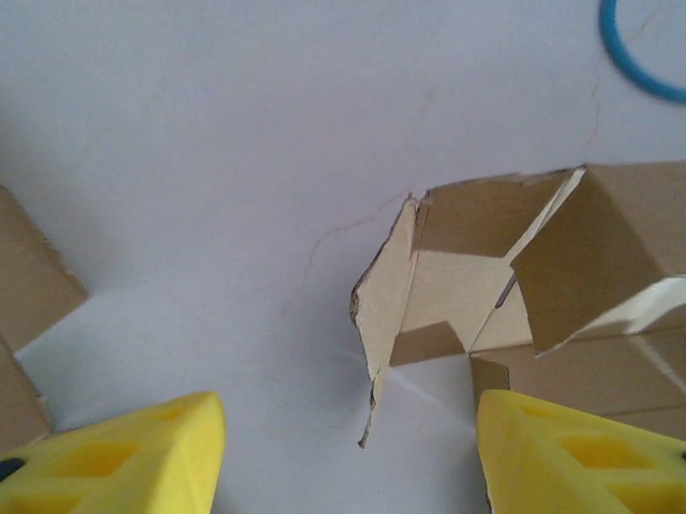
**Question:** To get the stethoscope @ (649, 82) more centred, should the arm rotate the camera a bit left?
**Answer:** no

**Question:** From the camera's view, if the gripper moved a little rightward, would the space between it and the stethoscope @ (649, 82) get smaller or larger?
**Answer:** smaller

